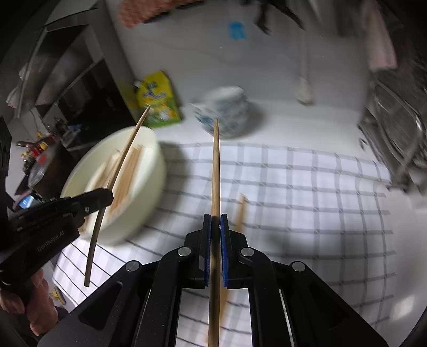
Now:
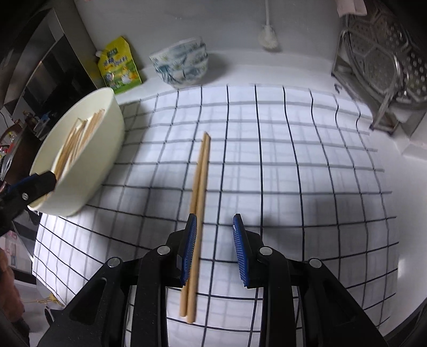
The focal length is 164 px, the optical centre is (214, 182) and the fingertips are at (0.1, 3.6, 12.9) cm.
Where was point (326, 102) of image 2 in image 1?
[349, 167]
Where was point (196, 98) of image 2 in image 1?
[234, 155]
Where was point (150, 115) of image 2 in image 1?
[189, 164]
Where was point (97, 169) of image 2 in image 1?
[140, 208]
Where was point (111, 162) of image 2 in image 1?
[152, 204]
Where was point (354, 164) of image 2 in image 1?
[365, 229]
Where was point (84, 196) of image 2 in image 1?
[125, 230]
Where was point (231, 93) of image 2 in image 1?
[266, 155]
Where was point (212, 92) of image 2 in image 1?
[248, 151]
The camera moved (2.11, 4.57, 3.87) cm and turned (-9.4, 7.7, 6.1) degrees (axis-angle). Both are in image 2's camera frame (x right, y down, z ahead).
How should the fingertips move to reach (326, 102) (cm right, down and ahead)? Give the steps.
In image 1: (349, 167)
Lens distortion: too large to triangulate
Depth by eye ≈ 19.9 cm
Right of the camera ≈ 18.5 cm
Down from the camera ≈ -13.2 cm
From the fingertips = (right, down, depth) − fingertips = (18.5, -13.2, 19.9) − (0.1, 3.6, 12.9) = (18.4, -16.8, 7.0) cm
Would closing now pinch that exact spot? no
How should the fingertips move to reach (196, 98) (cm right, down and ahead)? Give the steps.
In image 1: (234, 155)
Lens distortion: too large to triangulate
Depth by eye ≈ 26.4 cm
Right of the camera ≈ -3.1 cm
Down from the camera ≈ -15.0 cm
From the fingertips = (right, down, depth) − fingertips = (-3.1, -15.0, 26.4) − (0.1, 3.6, 12.9) = (-3.2, -18.6, 13.5) cm
Would closing now pinch that exact spot? no
